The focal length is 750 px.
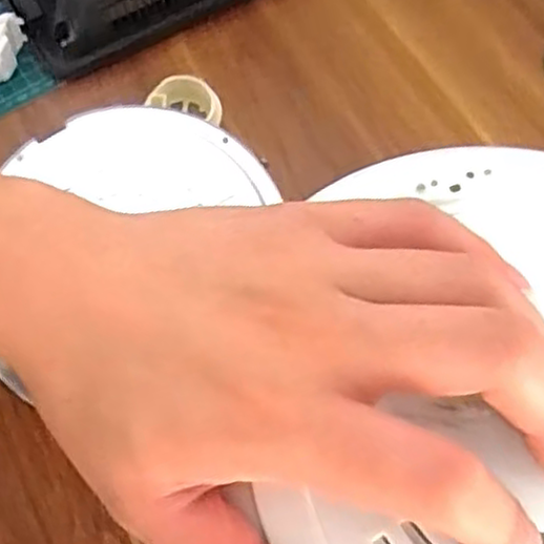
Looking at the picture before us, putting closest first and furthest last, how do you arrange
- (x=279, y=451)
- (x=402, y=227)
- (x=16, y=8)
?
(x=279, y=451) < (x=402, y=227) < (x=16, y=8)

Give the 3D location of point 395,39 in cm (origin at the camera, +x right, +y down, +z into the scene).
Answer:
(7.9, -15.2, 49.6)

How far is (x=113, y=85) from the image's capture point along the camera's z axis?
1.561 feet

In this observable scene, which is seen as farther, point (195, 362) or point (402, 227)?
point (402, 227)

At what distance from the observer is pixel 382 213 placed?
21.8 centimetres

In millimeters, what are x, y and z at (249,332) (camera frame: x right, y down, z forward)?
(-6, 15, 193)

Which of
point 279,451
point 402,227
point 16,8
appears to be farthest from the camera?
point 16,8

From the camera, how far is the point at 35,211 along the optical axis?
0.223 metres

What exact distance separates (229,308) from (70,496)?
0.763 feet

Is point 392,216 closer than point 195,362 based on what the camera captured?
No

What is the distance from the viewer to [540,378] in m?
0.187

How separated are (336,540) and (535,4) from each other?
421mm

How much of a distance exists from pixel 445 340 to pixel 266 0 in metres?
0.379

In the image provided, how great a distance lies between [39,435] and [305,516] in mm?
229

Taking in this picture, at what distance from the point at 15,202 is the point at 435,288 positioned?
128 millimetres

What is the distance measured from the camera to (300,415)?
0.184m

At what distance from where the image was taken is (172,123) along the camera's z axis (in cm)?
44.7

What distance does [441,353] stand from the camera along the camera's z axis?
0.610ft

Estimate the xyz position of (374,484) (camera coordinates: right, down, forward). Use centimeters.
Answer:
(2.3, 4.9, 17.7)

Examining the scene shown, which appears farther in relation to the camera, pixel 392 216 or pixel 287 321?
pixel 392 216

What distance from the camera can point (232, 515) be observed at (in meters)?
0.201

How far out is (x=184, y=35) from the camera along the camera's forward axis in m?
0.490

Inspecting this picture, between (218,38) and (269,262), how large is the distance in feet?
1.067
